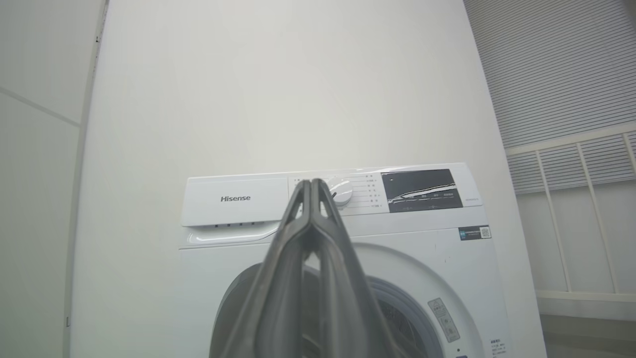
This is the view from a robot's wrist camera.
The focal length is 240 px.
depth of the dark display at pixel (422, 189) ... 0.501 m
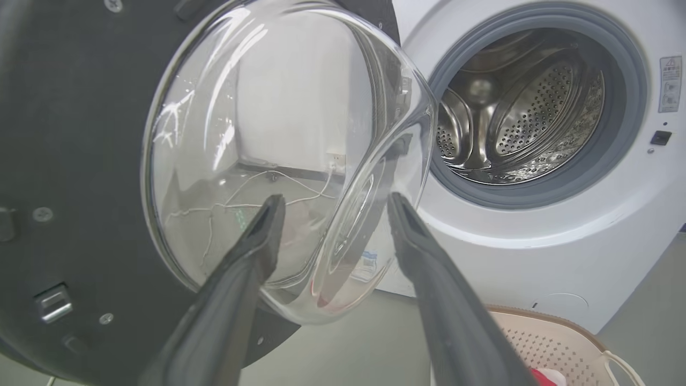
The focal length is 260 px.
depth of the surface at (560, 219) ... 0.492 m
